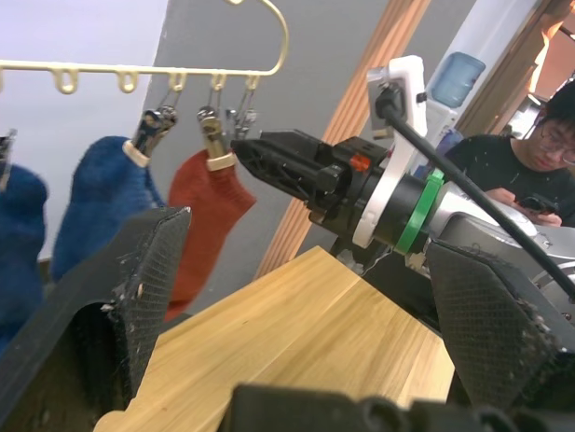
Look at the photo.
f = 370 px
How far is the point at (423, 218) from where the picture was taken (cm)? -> 21.2
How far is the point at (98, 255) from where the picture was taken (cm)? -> 7.1
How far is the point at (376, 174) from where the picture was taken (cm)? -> 21.9
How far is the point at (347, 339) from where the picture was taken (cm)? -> 47.9
